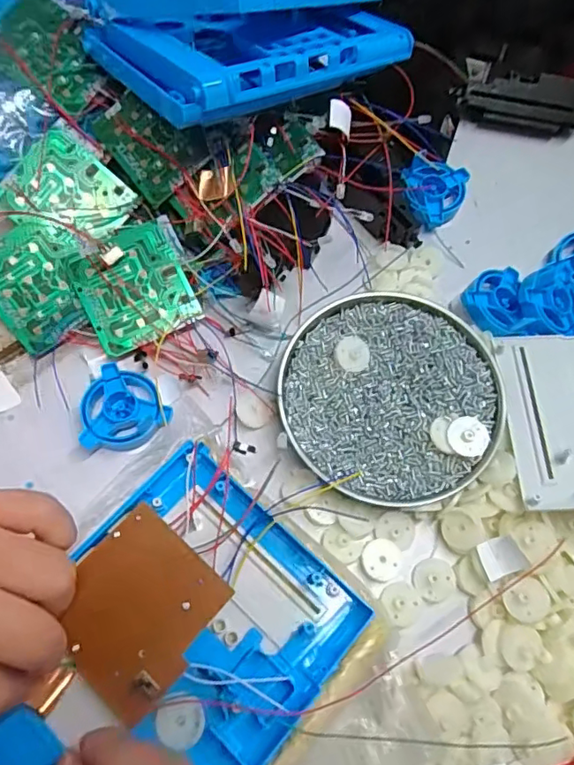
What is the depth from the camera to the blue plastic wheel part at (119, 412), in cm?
33.7
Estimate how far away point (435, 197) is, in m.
0.40
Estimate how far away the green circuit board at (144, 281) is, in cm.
35.8
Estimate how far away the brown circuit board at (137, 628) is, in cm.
26.8
